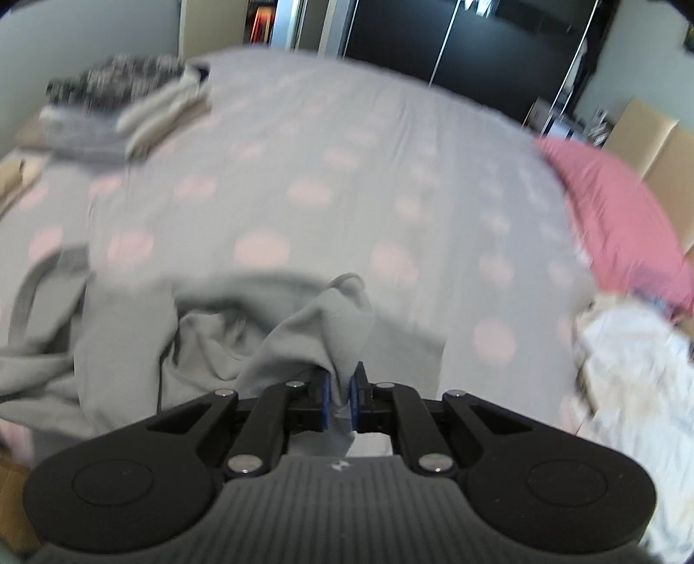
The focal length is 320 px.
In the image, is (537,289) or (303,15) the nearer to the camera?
(537,289)

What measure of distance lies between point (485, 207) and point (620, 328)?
0.388 metres

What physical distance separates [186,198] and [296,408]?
483 millimetres

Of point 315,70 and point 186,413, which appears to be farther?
point 315,70

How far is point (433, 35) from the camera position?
1750mm

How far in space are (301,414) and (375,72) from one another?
161.9cm

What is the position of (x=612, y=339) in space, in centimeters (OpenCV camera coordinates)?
(44.8, 7.8, 40.1)

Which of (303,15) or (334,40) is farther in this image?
(303,15)

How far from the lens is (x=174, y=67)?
520 millimetres

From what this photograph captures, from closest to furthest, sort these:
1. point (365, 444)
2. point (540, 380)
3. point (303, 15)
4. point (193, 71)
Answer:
point (365, 444) < point (540, 380) < point (193, 71) < point (303, 15)

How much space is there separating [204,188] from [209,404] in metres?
0.498

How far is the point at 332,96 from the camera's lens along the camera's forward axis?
2.962 ft

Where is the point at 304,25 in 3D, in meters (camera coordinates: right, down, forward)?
(-0.451, -3.081, 2.797)

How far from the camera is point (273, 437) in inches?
2.75

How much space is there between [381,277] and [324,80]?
97.4 centimetres

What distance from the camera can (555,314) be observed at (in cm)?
49.0

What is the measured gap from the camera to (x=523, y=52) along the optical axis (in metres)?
1.586

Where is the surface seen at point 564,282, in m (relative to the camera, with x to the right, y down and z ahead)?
(0.455, -0.021, 0.558)

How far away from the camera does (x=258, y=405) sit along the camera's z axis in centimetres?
8.5

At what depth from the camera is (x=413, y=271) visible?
472mm

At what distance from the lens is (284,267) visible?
42.2cm

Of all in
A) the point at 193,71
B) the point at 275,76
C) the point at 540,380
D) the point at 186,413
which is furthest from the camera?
the point at 275,76

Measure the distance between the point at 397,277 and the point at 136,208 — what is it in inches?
16.74
